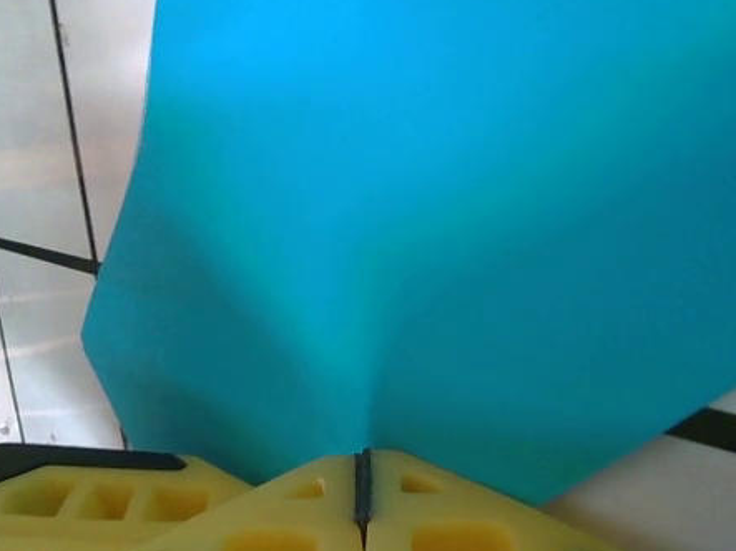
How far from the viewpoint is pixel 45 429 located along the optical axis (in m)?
0.23

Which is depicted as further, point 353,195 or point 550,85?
point 353,195

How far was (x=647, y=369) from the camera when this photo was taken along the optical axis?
0.07 m

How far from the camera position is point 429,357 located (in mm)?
84

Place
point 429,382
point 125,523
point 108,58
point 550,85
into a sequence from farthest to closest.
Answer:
point 108,58, point 125,523, point 429,382, point 550,85

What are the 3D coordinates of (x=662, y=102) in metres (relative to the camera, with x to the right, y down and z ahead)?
(0.026, -0.015, 0.057)

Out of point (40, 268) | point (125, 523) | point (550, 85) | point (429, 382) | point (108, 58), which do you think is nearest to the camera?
point (550, 85)

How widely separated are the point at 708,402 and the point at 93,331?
14.8cm

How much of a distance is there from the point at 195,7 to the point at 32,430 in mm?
193

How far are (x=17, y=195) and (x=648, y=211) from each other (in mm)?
189

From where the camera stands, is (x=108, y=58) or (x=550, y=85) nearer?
(x=550, y=85)

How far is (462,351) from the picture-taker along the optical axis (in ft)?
0.26

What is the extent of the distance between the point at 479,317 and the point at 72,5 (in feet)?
0.39

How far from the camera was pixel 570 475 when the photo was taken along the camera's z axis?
0.244ft

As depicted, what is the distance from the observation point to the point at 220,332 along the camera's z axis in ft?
0.40

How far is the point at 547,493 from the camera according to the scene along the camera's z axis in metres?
0.08

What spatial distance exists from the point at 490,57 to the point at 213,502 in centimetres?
8.7

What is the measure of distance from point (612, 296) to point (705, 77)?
0.02 m

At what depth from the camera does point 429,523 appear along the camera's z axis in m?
0.07

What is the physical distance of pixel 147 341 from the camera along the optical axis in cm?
14.6

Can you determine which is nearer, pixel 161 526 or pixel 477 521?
pixel 477 521

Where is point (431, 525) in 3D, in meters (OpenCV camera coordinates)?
(0.007, 0.027, 0.071)

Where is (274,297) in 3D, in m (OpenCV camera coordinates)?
(-0.015, 0.004, 0.106)
